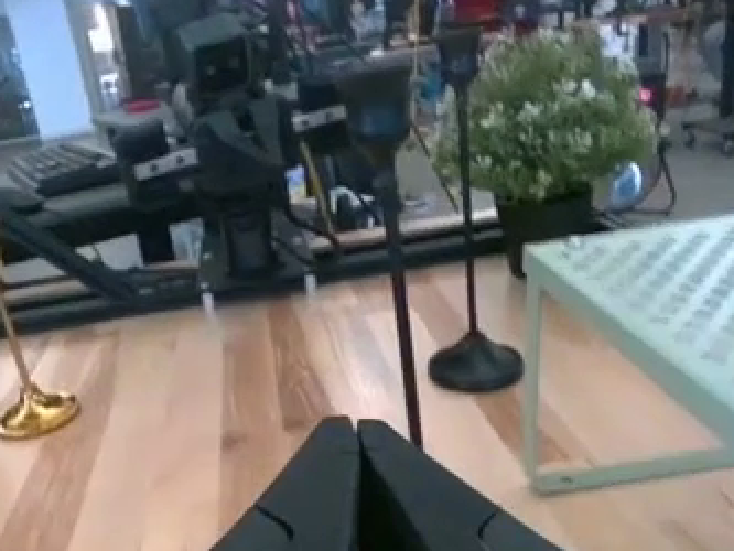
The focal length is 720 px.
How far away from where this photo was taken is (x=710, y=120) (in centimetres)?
438.2

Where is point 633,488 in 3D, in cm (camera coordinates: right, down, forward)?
(13.7, 11.1, 38.1)

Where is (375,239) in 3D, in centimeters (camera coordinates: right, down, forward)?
(0.7, -3.9, 80.2)

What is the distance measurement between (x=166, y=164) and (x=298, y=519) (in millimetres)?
520

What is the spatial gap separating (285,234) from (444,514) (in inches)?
27.59

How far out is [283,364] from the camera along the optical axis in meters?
0.57

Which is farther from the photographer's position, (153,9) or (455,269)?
(455,269)

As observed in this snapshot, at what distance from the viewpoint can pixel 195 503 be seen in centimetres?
40.2

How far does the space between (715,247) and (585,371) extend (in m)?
0.20

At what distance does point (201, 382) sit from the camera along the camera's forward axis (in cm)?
55.2

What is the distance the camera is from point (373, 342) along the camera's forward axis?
23.27 inches

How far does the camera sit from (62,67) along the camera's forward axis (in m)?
4.29

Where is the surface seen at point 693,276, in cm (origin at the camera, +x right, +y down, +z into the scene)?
(12.6, 0.1, 29.6)

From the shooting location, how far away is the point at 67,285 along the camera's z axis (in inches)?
31.79

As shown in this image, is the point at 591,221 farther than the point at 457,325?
Yes

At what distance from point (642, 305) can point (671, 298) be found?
0.01 m

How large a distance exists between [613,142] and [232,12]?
31.5cm

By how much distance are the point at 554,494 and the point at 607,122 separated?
329 millimetres

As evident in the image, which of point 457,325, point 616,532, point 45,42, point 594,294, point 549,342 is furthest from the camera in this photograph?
point 45,42

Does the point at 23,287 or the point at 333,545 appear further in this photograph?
the point at 23,287

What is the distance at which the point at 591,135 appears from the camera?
1.935 ft

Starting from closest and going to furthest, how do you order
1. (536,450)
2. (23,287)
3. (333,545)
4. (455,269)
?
(333,545)
(536,450)
(455,269)
(23,287)

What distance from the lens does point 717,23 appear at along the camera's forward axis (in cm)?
424.0
